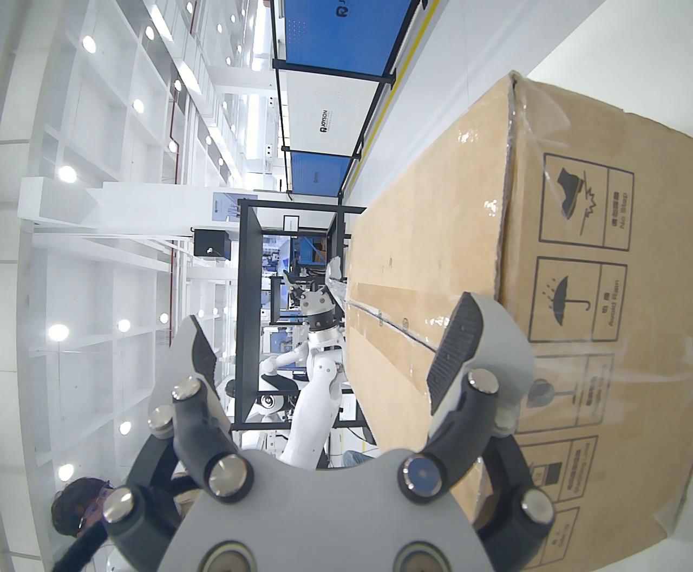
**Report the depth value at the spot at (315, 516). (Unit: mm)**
51

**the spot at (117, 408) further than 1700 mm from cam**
Yes

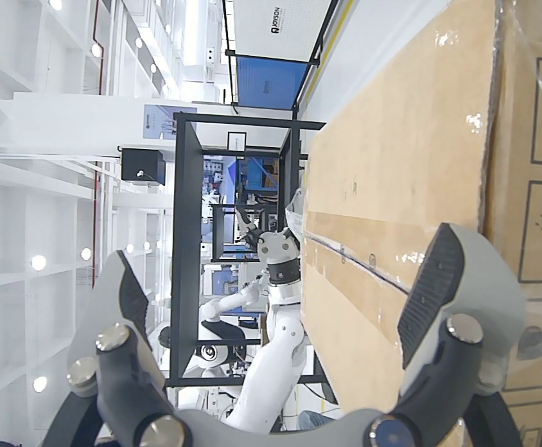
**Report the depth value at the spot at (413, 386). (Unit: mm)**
68

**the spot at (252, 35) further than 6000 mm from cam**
No

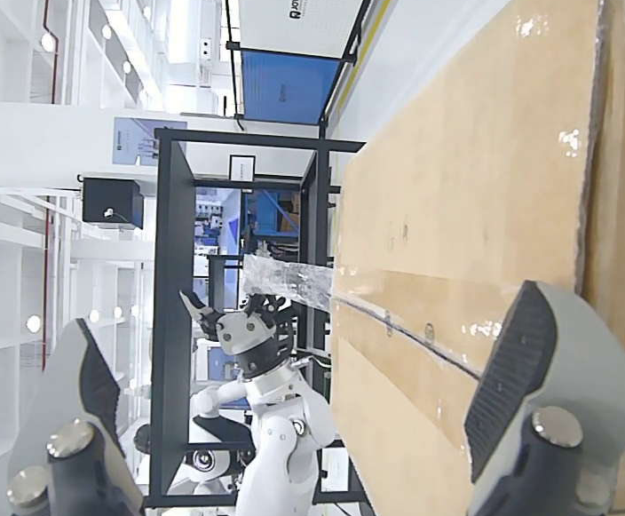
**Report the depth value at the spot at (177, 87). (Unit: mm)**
5585

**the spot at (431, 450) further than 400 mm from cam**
No

